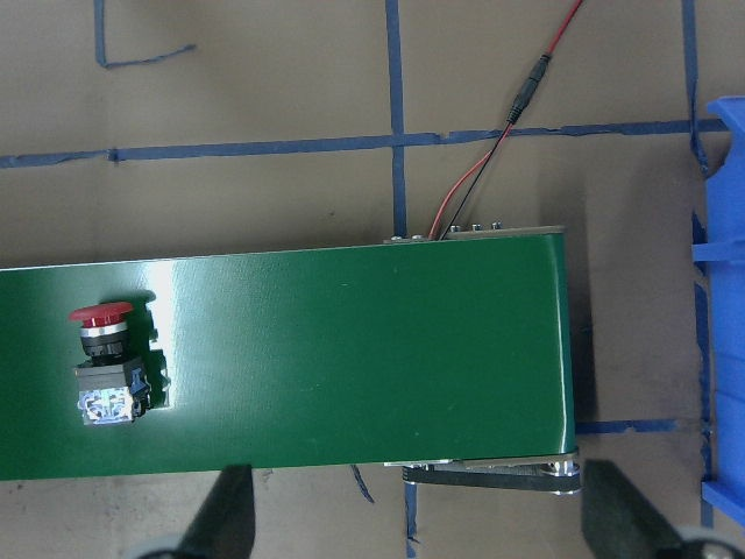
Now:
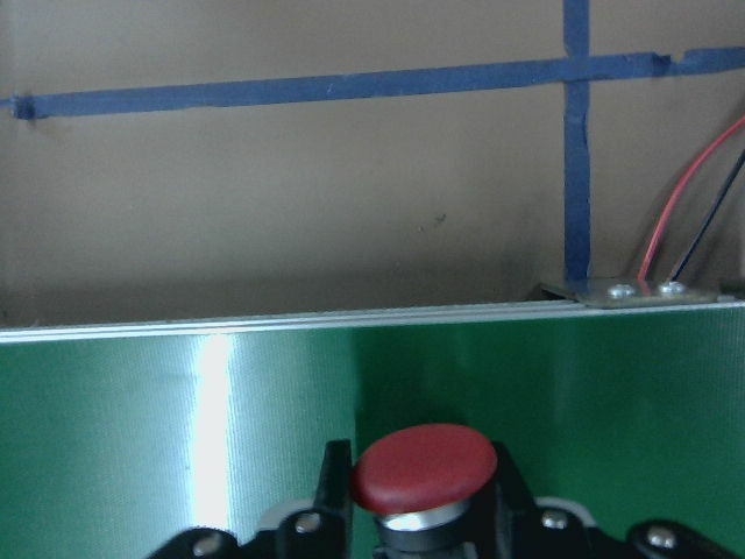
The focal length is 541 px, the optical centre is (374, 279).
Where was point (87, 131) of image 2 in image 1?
[147, 167]
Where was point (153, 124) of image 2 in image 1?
[183, 164]
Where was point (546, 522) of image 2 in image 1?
on the gripper
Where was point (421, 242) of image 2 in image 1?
[322, 225]
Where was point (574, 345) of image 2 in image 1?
[373, 259]
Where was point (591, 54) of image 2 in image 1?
[404, 133]
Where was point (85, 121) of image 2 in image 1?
[146, 162]
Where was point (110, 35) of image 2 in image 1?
[160, 118]
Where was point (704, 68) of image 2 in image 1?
[458, 140]
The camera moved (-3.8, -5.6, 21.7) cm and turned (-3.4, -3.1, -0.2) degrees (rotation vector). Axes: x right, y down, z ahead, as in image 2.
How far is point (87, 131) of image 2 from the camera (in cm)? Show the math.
In image 1: (147, 167)
Lens distortion: small
Corrected for the turn = (147, 167) rotated by (3.4, 3.1, 0.2) degrees = (178, 135)
Parallax in x = 178 - 87 = 91 px
Pixels from centre = 178 - 374 = -196 px
Depth = (focal length * move right - pixels from centre * move ahead) / parallax = (541 * (-3.8) - (-196) * 21.7) / 91 = (-2055.8 - (-4253.2)) / 91 = 2197.4 / 91 = 24.1 cm
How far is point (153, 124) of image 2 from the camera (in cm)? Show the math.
In image 1: (183, 164)
Lens distortion: small
Corrected for the turn = (183, 164) rotated by (3.4, 3.1, 0.2) degrees = (213, 132)
Parallax in x = 213 - 153 = 60 px
Pixels from centre = 213 - 374 = -161 px
Depth = (focal length * move right - pixels from centre * move ahead) / parallax = (541 * (-3.8) - (-161) * 21.7) / 60 = (-2055.8 - (-3493.7)) / 60 = 1437.9 / 60 = 24.0 cm
